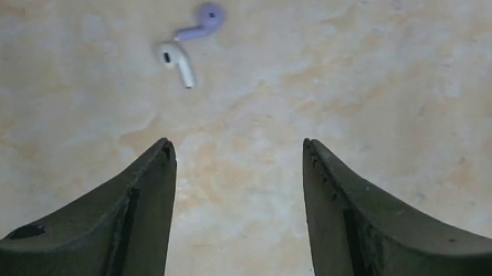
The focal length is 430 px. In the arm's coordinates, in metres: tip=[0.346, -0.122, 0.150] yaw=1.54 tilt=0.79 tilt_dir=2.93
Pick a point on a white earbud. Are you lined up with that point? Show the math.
White earbud: pixel (171, 55)
Where the gripper would land if it went straight down: (206, 105)
Error right in the picture ≈ -0.022 m
Error up in the picture ≈ 0.032 m
Picture right, in the arm's axes = (cos(yaw), sin(yaw)) = (cos(1.54), sin(1.54)) = (0.031, 1.000)
Picture up, in the arm's axes = (-sin(yaw), cos(yaw)) = (-1.000, 0.031)
Move = error right × picture right + error up × picture up = -0.022 × (0.031, 1.000) + 0.032 × (-1.000, 0.031) = (-0.033, -0.021) m
New position = tip + move = (0.346, -0.122) + (-0.033, -0.021) = (0.313, -0.143) m
Distance to move = √((-0.033)² + (-0.021)²) = 0.039 m
Lined up (within 0.02 m)? 0.039 ≥ 0.02, so no
